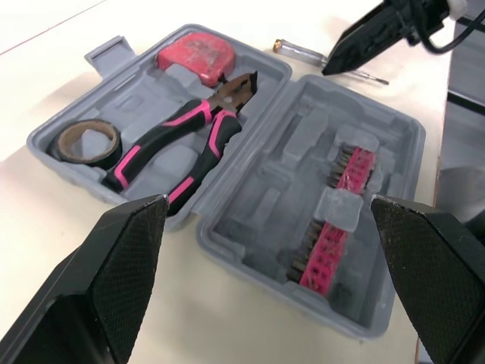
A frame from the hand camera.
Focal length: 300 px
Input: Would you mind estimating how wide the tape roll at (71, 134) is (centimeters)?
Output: Approx. 4 cm.
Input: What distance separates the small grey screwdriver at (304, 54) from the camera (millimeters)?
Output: Approx. 312 mm.
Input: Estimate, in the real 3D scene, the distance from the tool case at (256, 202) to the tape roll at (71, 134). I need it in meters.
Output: Approx. 0.14 m.
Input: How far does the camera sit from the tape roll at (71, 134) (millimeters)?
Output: Approx. 207 mm.
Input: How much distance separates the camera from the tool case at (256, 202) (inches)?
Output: Approx. 8 in.
